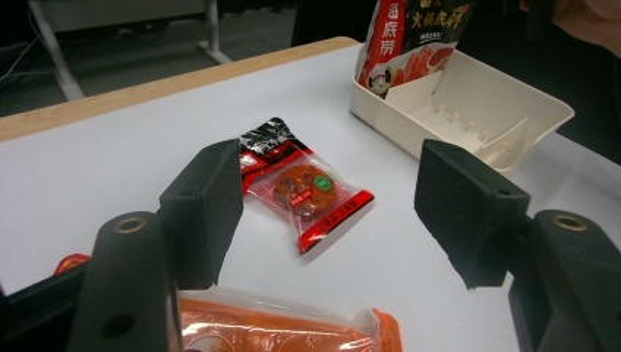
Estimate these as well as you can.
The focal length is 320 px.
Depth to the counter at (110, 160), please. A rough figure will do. 327 mm
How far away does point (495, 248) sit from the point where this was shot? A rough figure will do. 78 mm
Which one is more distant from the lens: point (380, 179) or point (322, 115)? Point (322, 115)
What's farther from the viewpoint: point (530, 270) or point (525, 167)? Point (525, 167)
